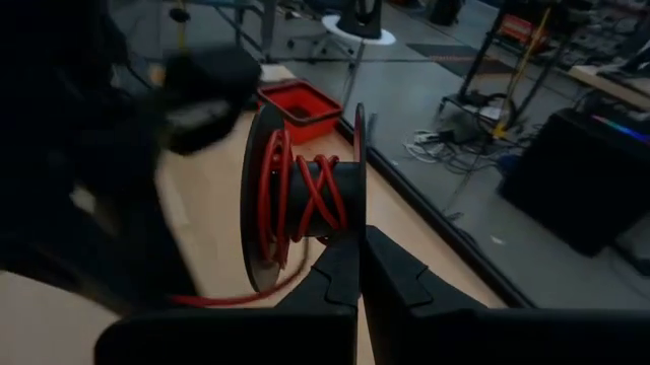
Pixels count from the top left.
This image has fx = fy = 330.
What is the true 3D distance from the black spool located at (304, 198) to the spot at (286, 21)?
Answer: approximately 379.5 cm
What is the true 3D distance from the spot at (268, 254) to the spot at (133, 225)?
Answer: approximately 4.8 cm
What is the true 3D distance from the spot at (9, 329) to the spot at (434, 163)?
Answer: approximately 210.5 cm
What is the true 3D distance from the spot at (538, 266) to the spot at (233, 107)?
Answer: approximately 190.0 cm
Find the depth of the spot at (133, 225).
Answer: approximately 11.4 cm
